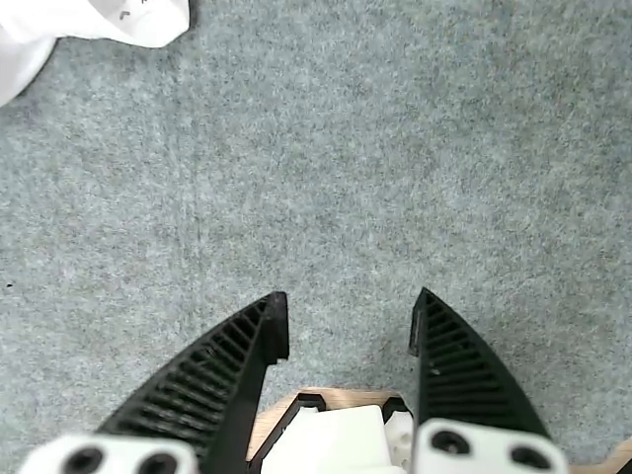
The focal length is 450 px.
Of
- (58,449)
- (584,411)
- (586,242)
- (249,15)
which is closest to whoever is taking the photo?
(58,449)

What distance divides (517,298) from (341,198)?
0.111m

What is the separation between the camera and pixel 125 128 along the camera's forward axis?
230 mm

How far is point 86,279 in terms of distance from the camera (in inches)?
9.98

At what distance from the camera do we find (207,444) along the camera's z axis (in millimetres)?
77

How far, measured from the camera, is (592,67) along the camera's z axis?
213 millimetres

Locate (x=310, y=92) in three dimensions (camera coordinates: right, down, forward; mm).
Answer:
(3, -69, 222)

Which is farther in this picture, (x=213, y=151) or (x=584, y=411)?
(x=584, y=411)

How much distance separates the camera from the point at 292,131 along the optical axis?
227 millimetres

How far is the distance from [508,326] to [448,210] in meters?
0.075

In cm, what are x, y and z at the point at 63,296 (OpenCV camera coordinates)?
(-13.8, 3.6, 25.7)

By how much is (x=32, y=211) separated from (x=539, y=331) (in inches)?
11.24

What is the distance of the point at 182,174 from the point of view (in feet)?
0.770

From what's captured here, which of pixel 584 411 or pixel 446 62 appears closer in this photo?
pixel 446 62

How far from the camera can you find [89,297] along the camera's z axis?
0.256 meters

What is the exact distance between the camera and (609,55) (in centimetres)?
21.1

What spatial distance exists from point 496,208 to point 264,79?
0.135 m
